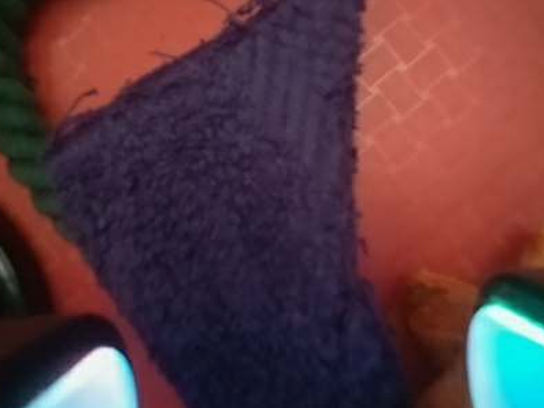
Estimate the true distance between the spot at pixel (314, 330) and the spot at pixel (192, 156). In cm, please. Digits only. 4
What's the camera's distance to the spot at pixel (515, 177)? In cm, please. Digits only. 10
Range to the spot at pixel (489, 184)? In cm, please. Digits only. 10
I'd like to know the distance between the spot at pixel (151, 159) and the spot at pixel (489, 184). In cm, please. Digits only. 7
